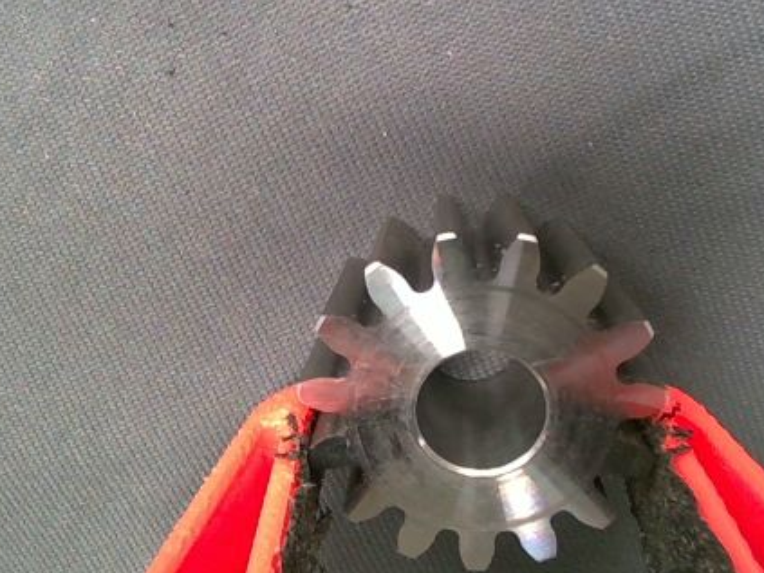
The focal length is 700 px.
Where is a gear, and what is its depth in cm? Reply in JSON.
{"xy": [483, 400], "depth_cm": 8.9}
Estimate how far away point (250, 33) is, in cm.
9.4
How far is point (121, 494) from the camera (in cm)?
11.0
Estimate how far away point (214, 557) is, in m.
0.07
